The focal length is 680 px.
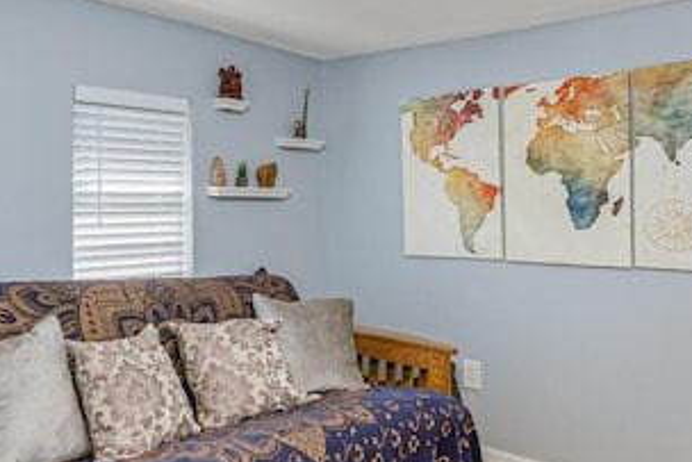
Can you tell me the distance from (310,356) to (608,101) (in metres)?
1.79

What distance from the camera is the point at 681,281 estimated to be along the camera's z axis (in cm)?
327

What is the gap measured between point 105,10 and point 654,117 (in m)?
2.49

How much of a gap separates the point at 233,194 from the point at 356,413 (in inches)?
52.7

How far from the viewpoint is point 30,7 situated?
2.61 meters

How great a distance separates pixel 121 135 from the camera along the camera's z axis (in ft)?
10.00

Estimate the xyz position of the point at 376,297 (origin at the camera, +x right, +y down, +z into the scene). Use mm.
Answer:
(147, 381, 4105)

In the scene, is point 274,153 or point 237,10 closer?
point 237,10

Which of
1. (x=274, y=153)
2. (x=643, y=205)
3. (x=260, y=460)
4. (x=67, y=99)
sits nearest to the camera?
(x=260, y=460)

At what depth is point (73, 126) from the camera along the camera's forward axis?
111 inches

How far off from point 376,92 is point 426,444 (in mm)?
2050

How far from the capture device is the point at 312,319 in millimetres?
3193

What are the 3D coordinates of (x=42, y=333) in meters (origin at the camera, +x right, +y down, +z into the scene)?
(-1.08, 0.37, 2.26)

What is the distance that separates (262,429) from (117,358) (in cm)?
60

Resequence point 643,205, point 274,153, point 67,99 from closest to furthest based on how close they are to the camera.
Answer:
point 67,99
point 643,205
point 274,153

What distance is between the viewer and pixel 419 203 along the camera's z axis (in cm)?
391

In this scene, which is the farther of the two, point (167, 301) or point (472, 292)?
point (472, 292)

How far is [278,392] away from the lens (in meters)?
2.80

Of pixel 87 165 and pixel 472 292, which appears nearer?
pixel 87 165

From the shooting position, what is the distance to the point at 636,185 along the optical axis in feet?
10.9

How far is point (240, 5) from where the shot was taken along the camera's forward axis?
3.04 meters

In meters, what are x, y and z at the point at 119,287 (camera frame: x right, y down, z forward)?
(-0.96, 0.24, 2.73)

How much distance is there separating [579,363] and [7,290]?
8.61ft
